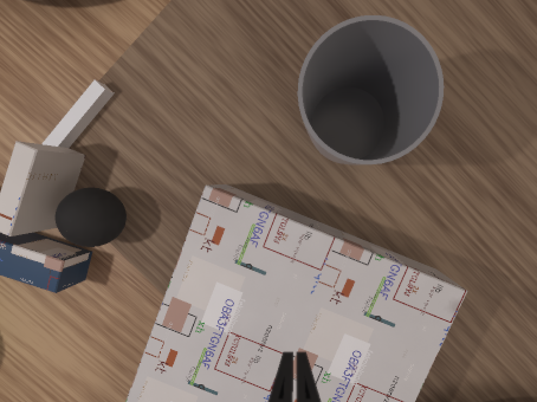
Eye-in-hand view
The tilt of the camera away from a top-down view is 8 degrees.
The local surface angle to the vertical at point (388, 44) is 3 degrees.
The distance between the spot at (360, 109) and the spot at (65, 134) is 21.9 cm.
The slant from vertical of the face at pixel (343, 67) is 4 degrees.
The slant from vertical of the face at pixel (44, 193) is 0 degrees.
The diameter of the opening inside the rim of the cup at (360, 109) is 6.4 cm.
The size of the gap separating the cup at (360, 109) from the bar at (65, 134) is 14.9 cm.
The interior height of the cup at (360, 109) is 8.6 cm.
